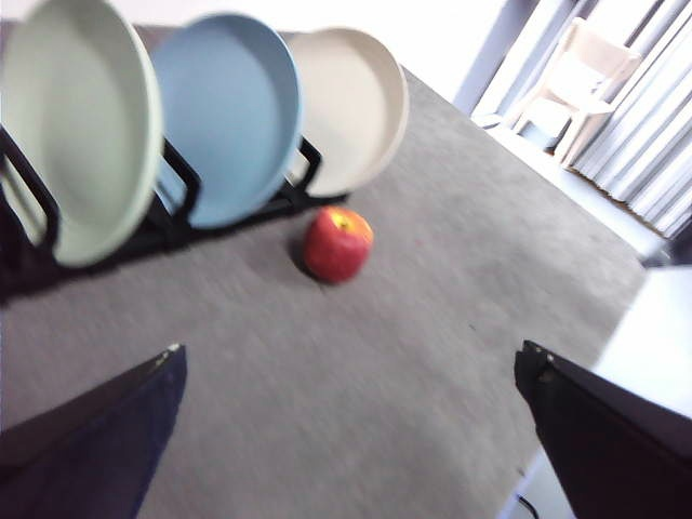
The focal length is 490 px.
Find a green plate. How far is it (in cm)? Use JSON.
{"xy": [76, 123], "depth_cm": 40.4}
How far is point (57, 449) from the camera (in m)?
0.082
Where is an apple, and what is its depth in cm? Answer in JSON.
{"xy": [337, 244], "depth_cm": 47.6}
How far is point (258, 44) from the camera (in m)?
0.460
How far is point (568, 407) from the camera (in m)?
0.108
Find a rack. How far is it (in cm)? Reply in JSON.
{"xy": [163, 231], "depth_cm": 45.1}
